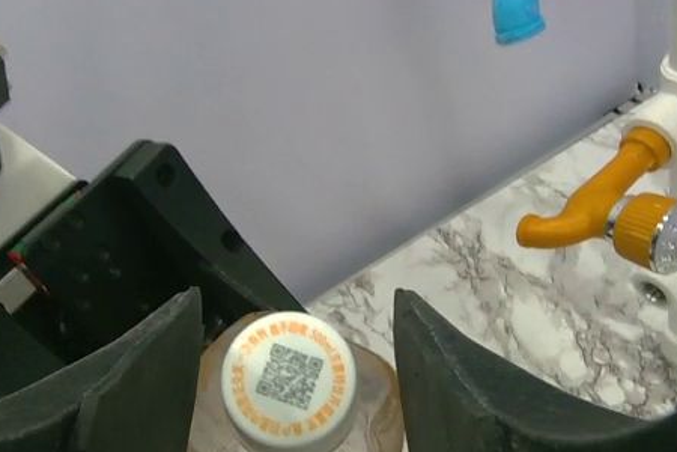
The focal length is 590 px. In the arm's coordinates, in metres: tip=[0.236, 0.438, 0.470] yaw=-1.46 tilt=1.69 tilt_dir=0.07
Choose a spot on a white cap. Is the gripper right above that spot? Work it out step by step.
White cap: at (289, 381)
Spot straight below the gripper: below the image
Gap right in the image ≈ 0.003 m
Gap up in the image ≈ -0.028 m, ignoring height (the point only appears above the landing spot because of the viewpoint)
Image right, in the arm's axes = (cos(yaw), sin(yaw)) = (cos(-1.46), sin(-1.46)) = (0.111, -0.994)
Image up, in the arm's axes = (-sin(yaw), cos(yaw)) = (0.994, 0.111)
Move = gap right · image right + gap up · image up = 0.003 · (0.111, -0.994) + (-0.028) · (0.994, 0.111) = (-0.027, -0.006) m
Target = tip + move = (0.236, 0.438) + (-0.027, -0.006) = (0.209, 0.432) m
Length of the move = √((-0.027)² + (-0.006)²) = 0.028 m
Lined up (within 0.02 m)? 0.028 ≥ 0.02, so no
